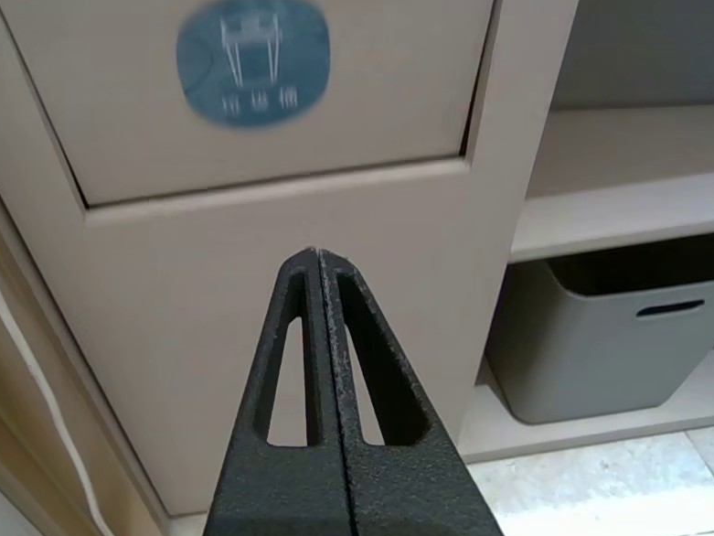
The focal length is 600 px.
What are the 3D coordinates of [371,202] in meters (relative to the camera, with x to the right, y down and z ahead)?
(0.009, -0.051, 0.478)

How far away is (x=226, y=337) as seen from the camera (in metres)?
0.555

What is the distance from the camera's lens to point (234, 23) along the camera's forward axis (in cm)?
35.5

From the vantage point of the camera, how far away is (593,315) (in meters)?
0.712

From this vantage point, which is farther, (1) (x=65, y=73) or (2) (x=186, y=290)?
(2) (x=186, y=290)

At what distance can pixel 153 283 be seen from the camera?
48.2 cm

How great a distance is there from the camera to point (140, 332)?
524 mm

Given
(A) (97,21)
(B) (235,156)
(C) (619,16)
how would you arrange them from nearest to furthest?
(A) (97,21) < (B) (235,156) < (C) (619,16)

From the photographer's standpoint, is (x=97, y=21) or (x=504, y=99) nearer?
(x=97, y=21)

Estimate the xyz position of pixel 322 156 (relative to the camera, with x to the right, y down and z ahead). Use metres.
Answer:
(-0.028, -0.084, 0.455)

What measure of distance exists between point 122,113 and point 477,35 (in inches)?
9.32

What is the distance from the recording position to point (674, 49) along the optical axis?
691 millimetres

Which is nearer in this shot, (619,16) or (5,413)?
(5,413)

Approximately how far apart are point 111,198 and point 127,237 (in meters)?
0.032

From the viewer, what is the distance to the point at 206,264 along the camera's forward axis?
0.482 metres

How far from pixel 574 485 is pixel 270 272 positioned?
2.033 ft

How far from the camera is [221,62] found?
373 millimetres

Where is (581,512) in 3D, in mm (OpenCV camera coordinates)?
(305, 338, 862)

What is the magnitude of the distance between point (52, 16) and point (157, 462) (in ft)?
1.800

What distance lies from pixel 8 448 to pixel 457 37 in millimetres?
510

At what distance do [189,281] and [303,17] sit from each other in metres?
0.233

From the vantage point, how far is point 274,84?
0.396 m

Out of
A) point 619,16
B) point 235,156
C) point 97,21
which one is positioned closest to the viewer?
point 97,21
